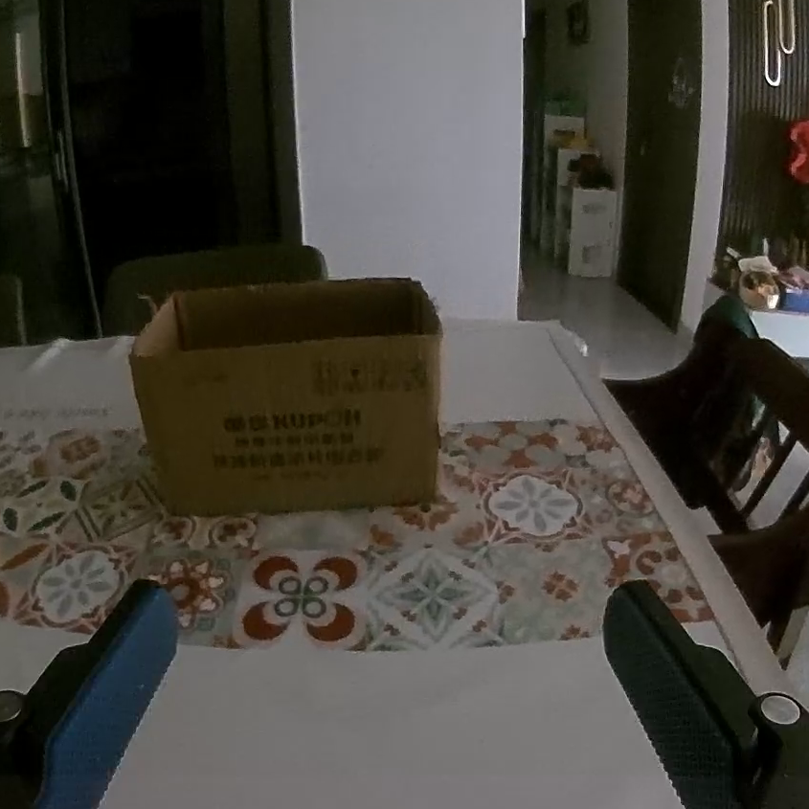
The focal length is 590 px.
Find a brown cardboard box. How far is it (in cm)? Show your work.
Location: (278, 398)
Opposite edges: (139, 405), (438, 389)
Apparent size = √((438 - 139)² + (405 - 389)²) = 299 px
Real size ≈ 22.2 cm
Distance = focal length · real size / apparent size = 590 · 22.2 / 299 = 43.8 cm
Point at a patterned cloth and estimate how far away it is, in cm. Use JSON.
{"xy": [33, 528], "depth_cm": 45.1}
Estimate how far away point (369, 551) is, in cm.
43.3
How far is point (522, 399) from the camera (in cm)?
63.4
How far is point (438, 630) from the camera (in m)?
0.363
